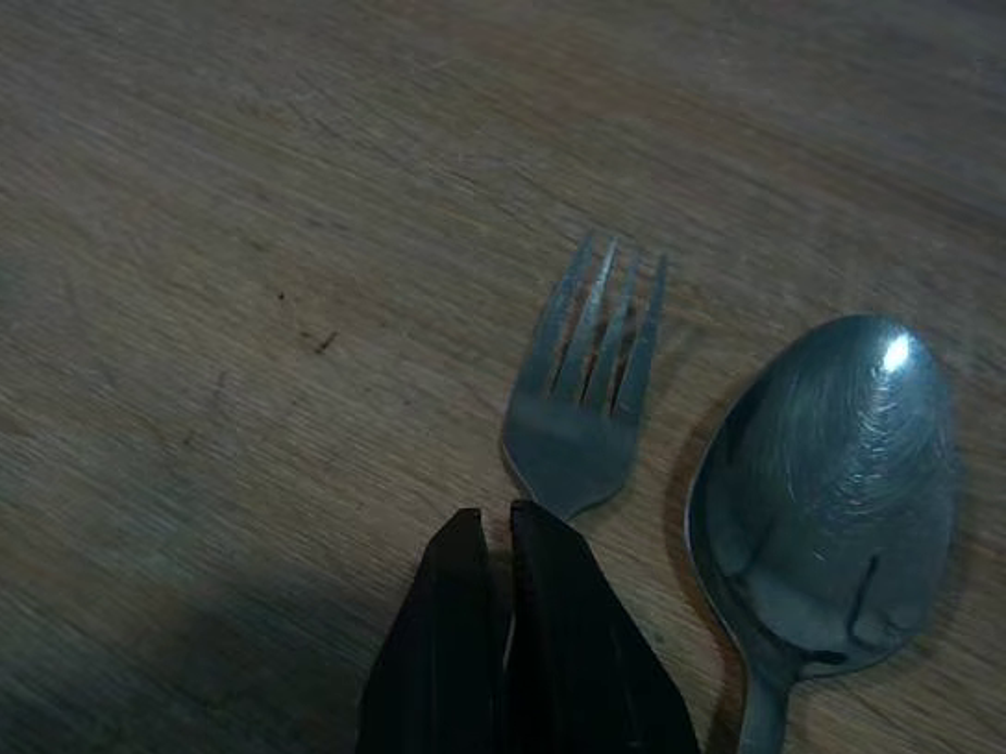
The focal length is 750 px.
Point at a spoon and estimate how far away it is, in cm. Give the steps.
Pixel: (823, 492)
Edges: (713, 608), (941, 580)
Apparent span = √((941 - 713)² + (608 - 580)²) = 230 px
Physical span ≈ 3.2 cm
Depth = focal length · physical span / apparent span = 750 · 3.2 / 230 = 10.4 cm
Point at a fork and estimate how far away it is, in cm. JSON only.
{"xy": [583, 398], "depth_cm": 12.4}
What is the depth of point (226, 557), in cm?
10.7
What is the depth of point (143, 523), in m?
0.108
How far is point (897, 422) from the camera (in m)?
0.107
